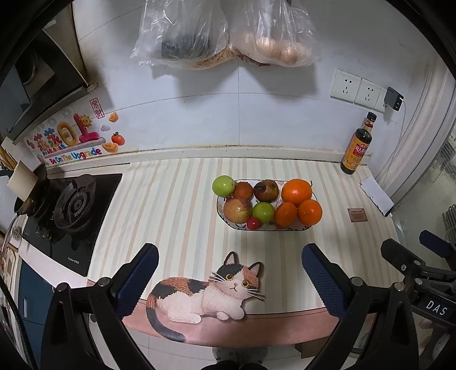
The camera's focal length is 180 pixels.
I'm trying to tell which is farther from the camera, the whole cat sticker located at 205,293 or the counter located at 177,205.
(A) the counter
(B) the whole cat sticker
A
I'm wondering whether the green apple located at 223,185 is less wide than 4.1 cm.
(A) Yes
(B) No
B
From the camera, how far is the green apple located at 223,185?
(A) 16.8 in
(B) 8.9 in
A
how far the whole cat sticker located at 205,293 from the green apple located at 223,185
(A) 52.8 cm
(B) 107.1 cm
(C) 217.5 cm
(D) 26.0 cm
D
